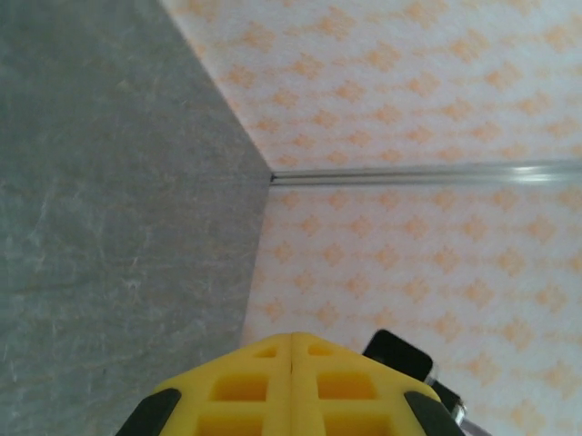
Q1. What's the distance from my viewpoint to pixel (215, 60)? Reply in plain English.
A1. Pixel (215, 60) sits 61.6 centimeters from the camera.

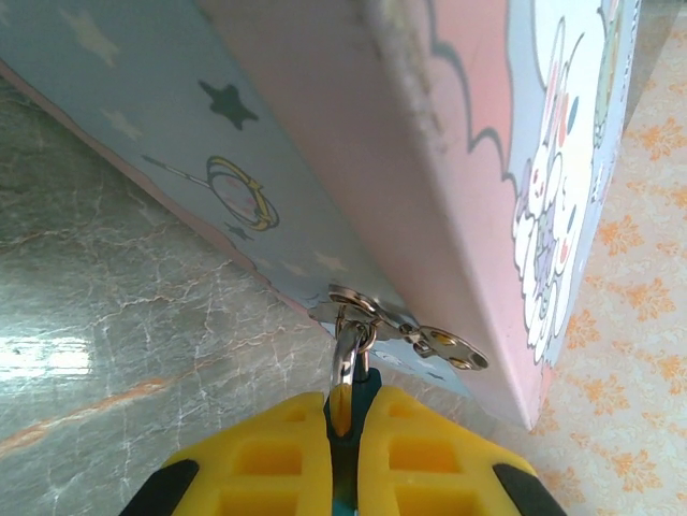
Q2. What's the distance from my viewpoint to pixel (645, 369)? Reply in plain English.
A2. Pixel (645, 369) sits 54.7 centimeters from the camera.

